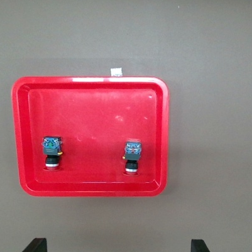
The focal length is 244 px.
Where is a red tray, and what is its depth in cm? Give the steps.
Position in the image: (92, 118)
Edge pixels: (15, 136), (168, 136)
Size in the image = 168 - 15 = 153 px
Real size ≈ 33.0 cm
Distance = focal length * real size / size in the image = 244 * 33.0 / 153 = 52.6 cm
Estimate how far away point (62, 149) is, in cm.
55.8
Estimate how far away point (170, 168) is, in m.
0.572
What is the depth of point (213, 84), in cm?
53.5
